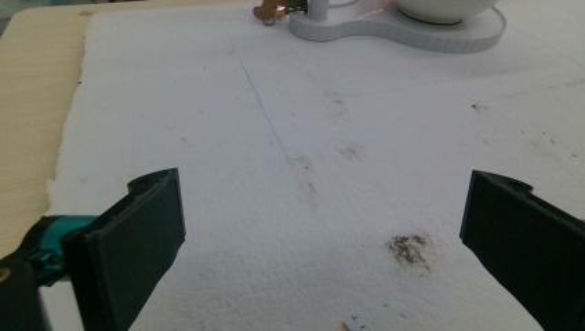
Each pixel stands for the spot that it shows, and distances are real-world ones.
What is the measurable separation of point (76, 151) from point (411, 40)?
30.9 cm

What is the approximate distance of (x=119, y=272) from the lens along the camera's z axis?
0.203ft

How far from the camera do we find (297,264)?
15.0cm

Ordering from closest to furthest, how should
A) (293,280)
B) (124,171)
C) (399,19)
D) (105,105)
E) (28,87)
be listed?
(293,280) → (124,171) → (105,105) → (28,87) → (399,19)

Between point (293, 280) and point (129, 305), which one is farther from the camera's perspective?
point (293, 280)

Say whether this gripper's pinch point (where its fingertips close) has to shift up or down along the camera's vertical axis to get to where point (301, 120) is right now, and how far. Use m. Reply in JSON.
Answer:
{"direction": "up", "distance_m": 0.041}

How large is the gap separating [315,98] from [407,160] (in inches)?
3.43

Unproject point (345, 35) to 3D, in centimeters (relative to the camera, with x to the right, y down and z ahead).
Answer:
(5.5, -13.7, 31.2)

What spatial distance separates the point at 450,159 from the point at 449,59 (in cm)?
14.4

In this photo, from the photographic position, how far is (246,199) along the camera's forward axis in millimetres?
174

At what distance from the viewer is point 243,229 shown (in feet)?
0.529

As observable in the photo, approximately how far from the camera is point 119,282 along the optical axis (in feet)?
0.203

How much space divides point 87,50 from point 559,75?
1.466 feet

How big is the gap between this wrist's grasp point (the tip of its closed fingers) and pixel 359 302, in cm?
6.6

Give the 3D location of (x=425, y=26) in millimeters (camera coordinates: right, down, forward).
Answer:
(139, -146, 312)

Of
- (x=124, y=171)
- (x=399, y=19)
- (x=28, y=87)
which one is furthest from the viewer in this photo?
(x=399, y=19)

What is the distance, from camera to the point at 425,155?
0.676 ft

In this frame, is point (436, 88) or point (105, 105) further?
point (436, 88)

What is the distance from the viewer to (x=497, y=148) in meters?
0.215

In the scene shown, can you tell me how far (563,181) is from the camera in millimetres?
198

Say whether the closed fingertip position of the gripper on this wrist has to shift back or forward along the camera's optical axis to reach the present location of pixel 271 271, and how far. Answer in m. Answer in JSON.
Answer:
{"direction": "forward", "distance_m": 0.034}

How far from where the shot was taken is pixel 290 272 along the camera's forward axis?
0.485 ft

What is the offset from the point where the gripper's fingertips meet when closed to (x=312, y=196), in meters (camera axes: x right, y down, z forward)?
(0.002, 0.011, 0.065)

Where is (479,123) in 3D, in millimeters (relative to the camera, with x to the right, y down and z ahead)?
(146, -33, 233)

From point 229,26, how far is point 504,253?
0.315 m

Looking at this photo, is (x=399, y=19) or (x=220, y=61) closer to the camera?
(x=220, y=61)

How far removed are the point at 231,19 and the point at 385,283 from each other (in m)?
0.303
